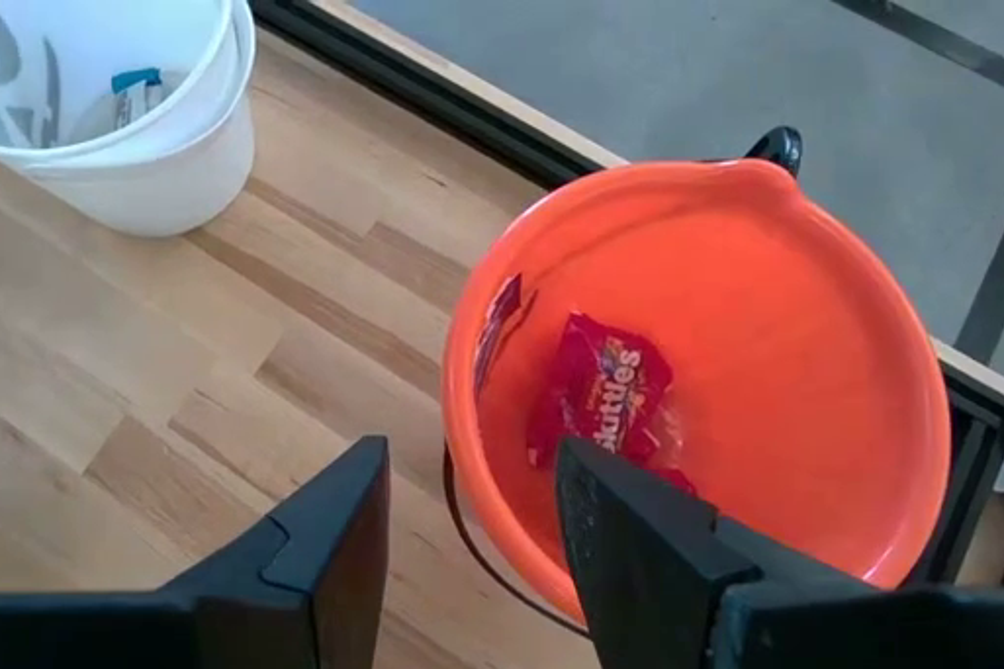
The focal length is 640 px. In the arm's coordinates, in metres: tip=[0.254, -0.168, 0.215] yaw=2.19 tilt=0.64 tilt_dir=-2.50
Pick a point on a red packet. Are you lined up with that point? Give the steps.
Red packet: pixel (611, 374)
Spot straight below the gripper: (460, 494)
Offset right in the picture ≈ 0.080 m
Offset up in the picture ≈ 0.064 m
Picture right, in the arm's axes = (cos(yaw), sin(yaw)) = (cos(2.19), sin(2.19)) = (-0.580, 0.814)
Picture up, in the arm's axes = (-sin(yaw), cos(yaw)) = (-0.814, -0.580)
Move = offset right * picture right + offset up * picture up = 0.080 * (-0.580, 0.814) + 0.064 * (-0.814, -0.580) = (-0.098, 0.028) m
New position = tip + move = (0.254, -0.168) + (-0.098, 0.028) = (0.156, -0.140) m
Distance to move = sqrt((-0.098)^2 + 0.028^2) = 0.102 m
Lined up (within 0.02 m)? 0.102 >= 0.02, so no
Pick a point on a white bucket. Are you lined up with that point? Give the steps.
White bucket: pixel (2, 67)
Spot straight below the gripper: (460, 494)
Offset right in the picture ≈ -0.230 m
Offset up in the picture ≈ 0.215 m
Picture right, in the arm's axes = (cos(yaw), sin(yaw)) = (cos(2.19), sin(2.19)) = (-0.580, 0.814)
Picture up, in the arm's axes = (-sin(yaw), cos(yaw)) = (-0.814, -0.580)
Move = offset right * picture right + offset up * picture up = -0.230 * (-0.580, 0.814) + 0.215 * (-0.814, -0.580) = (-0.042, -0.312) m
New position = tip + move = (0.254, -0.168) + (-0.042, -0.312) = (0.212, -0.480) m
Distance to move = sqrt((-0.042)^2 + (-0.312)^2) = 0.315 m
Lined up (within 0.02 m)? 0.315 >= 0.02, so no
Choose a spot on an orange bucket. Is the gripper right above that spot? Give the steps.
Orange bucket: pixel (689, 251)
Spot straight below the gripper: (460, 494)
Offset right in the picture ≈ 0.095 m
Offset up in the picture ≈ 0.098 m
Picture right, in the arm's axes = (cos(yaw), sin(yaw)) = (cos(2.19), sin(2.19)) = (-0.580, 0.814)
Picture up, in the arm's axes = (-sin(yaw), cos(yaw)) = (-0.814, -0.580)
Move = offset right * picture right + offset up * picture up = 0.095 * (-0.580, 0.814) + 0.098 * (-0.814, -0.580) = (-0.135, 0.020) m
New position = tip + move = (0.254, -0.168) + (-0.135, 0.020) = (0.119, -0.148) m
Distance to move = sqrt((-0.135)^2 + 0.020^2) = 0.136 m
Lined up (within 0.02 m)? 0.136 >= 0.02, so no
